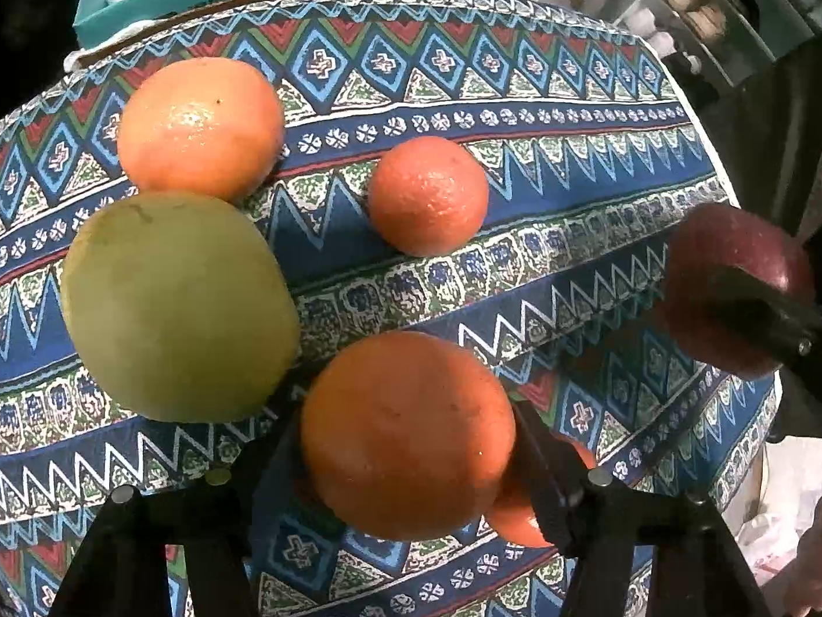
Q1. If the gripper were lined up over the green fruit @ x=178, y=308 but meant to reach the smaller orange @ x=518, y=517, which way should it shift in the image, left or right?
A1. Right.

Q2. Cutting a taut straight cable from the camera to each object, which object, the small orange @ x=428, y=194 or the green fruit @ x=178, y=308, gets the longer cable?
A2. The small orange.

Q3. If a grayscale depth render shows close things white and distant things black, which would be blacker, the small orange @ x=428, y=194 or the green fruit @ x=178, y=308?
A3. The small orange.

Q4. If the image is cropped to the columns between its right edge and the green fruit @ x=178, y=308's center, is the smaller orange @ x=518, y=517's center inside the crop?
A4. Yes.

